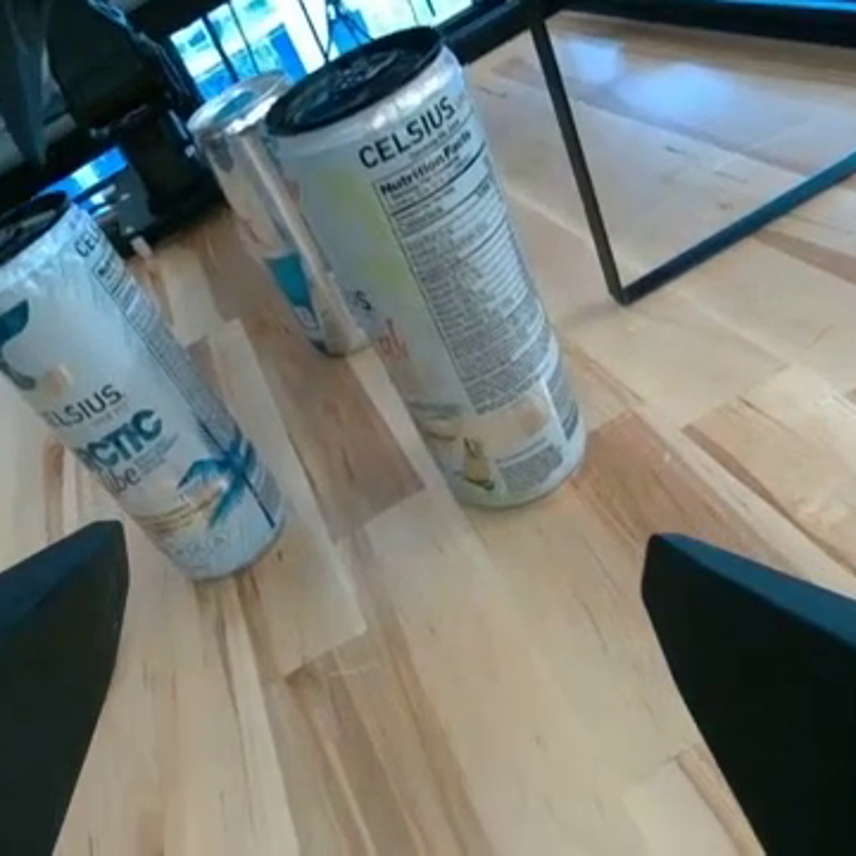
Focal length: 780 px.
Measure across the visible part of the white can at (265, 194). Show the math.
True span ≈ 13.3 cm
Edges: (233, 85), (308, 338)
Span in pixels = √((308 - 233)² + (338 - 85)²) = 264 px
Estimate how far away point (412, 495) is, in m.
0.313
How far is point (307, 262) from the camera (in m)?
0.380
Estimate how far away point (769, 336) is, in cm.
29.0
